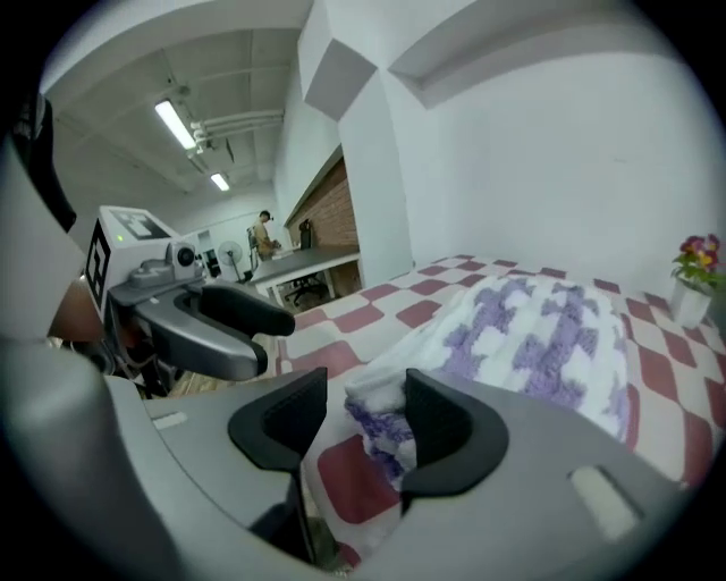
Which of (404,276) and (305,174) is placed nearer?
(404,276)

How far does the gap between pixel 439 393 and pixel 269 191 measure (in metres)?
6.00

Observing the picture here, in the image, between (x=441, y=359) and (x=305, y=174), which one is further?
(x=305, y=174)

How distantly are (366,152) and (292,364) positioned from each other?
0.78 m

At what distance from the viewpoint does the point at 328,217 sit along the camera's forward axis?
176.1 centimetres

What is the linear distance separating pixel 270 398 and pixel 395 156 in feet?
2.17

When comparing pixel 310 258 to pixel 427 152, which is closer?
pixel 427 152

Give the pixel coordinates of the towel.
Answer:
[545,330]

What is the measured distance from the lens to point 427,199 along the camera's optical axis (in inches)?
20.88

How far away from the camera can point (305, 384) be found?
0.273 ft

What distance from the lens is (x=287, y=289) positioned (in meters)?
2.89

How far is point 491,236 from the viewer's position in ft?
1.54

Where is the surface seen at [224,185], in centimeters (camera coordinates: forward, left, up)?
(345.1, 384.6, 280.3)

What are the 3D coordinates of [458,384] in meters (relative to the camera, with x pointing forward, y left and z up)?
(0.074, -0.049, -0.050)

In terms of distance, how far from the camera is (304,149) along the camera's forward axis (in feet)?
4.53

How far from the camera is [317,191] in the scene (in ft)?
5.88

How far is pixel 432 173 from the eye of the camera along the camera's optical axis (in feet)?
1.67

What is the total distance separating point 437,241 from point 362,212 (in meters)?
0.40
